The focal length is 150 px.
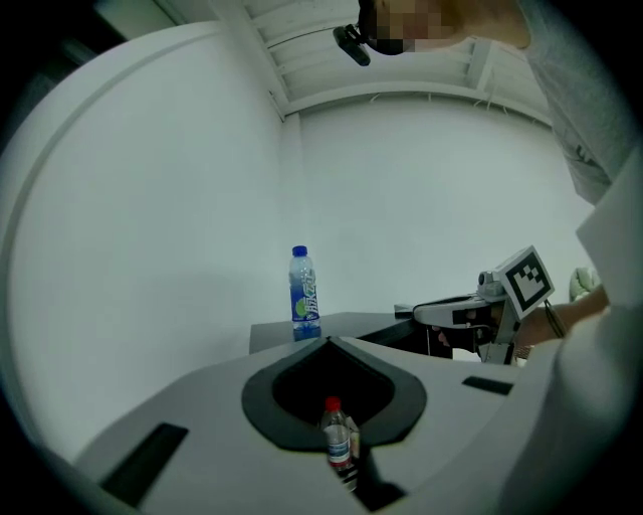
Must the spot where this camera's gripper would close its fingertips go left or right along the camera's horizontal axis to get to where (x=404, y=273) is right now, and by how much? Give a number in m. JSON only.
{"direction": "right", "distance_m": 0.411}

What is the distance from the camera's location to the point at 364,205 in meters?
0.828

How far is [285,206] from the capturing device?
86.8cm

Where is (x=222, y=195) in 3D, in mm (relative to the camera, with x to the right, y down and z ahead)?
(-356, -223, 459)

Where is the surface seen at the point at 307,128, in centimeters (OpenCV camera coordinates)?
(-12.6, -110.7, 105.2)

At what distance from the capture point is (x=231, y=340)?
405 mm

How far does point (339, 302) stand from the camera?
2.488 feet

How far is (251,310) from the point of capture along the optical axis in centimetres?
52.7

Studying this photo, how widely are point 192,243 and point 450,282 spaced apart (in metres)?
1.089

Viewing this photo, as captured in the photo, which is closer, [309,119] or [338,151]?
[338,151]

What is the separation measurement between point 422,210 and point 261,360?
0.971m

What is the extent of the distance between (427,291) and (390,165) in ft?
2.609

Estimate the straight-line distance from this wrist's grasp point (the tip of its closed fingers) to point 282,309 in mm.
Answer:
696

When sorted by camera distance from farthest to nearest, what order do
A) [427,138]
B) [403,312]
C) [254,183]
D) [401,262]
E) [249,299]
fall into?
[427,138] → [401,262] → [254,183] → [249,299] → [403,312]

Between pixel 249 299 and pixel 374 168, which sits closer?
pixel 249 299

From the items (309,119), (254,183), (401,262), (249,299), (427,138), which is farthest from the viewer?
(309,119)

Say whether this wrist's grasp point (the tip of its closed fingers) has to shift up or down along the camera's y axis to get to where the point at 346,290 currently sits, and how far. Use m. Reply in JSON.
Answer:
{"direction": "down", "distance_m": 0.110}

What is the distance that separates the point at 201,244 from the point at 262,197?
0.442 meters

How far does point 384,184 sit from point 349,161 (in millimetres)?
291

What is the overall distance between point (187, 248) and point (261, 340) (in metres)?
0.309

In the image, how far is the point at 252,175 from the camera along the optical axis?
0.643m

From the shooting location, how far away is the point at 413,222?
0.757m

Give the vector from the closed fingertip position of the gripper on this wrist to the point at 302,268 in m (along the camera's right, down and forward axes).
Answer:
(-0.057, -0.030, 0.260)

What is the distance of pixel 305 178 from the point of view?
939mm

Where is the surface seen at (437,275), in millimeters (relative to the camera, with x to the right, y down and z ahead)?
(600, 87, 681)

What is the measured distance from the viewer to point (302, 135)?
40.97 inches

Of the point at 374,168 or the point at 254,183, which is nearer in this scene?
the point at 254,183
